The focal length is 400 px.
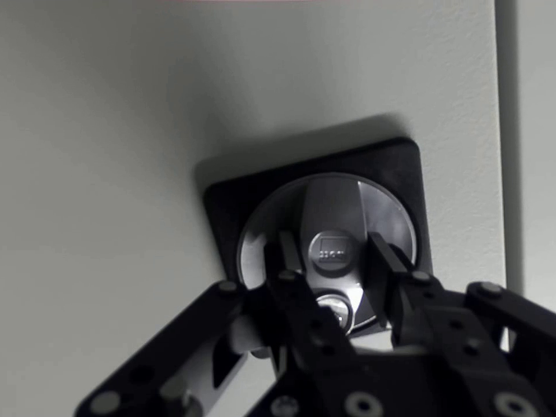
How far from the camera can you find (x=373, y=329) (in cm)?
17.5

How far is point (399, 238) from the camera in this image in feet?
0.523

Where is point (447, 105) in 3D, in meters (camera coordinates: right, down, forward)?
(0.061, -0.037, 0.147)

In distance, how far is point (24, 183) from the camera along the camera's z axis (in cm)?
14.3

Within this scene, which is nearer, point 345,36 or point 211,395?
point 211,395

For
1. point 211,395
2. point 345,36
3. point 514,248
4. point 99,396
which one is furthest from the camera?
point 514,248

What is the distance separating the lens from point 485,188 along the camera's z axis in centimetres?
16.0

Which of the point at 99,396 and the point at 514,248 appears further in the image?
the point at 514,248

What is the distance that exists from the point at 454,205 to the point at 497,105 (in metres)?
0.040

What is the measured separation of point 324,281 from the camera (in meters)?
0.157

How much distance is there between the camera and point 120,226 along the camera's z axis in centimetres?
15.2

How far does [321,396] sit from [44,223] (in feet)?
0.422

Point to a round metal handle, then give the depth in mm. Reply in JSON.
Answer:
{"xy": [334, 202], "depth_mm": 152}

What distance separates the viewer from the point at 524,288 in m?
0.178

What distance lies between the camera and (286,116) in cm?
14.4

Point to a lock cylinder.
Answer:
(337, 308)

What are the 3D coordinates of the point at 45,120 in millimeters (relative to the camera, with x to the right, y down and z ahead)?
(-83, -32, 136)

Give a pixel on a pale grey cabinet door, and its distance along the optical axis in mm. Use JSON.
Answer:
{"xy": [61, 231], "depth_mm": 151}

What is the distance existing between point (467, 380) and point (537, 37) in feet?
0.409

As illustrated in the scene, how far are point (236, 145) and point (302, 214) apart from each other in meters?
0.037
